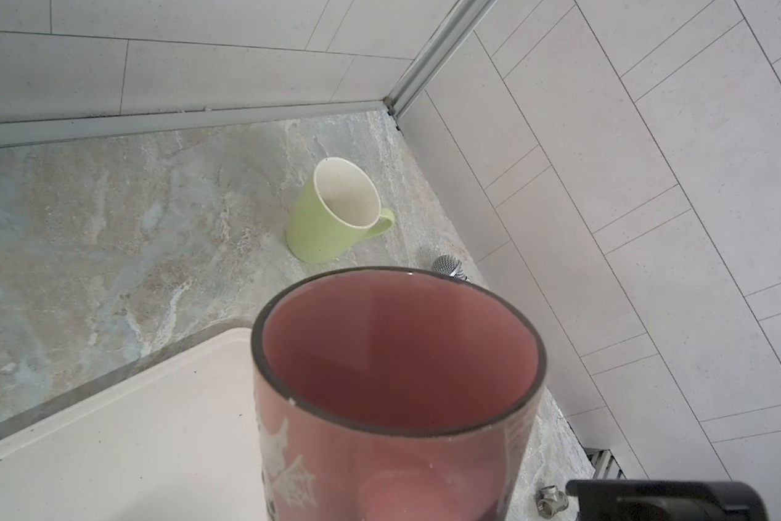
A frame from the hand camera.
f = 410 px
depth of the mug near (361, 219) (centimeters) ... 47.2
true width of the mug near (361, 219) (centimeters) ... 11.4
